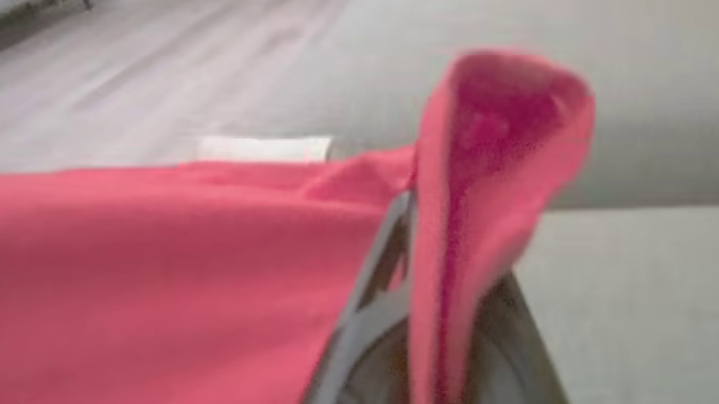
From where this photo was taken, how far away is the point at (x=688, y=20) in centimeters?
Approximately 59.0 cm.
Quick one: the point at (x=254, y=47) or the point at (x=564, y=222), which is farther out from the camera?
My answer is the point at (x=254, y=47).
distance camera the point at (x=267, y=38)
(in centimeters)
Depth: 211.8 cm.
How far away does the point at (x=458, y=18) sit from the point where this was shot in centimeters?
Roughly 69.1 cm.
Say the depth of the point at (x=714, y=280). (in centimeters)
It's about 26.8 cm away.
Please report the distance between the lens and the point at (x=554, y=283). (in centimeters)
It's 28.7 cm away.
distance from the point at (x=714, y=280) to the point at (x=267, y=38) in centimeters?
The distance is about 198.9 cm.
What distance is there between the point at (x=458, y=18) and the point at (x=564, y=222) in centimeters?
40.5 cm or so.
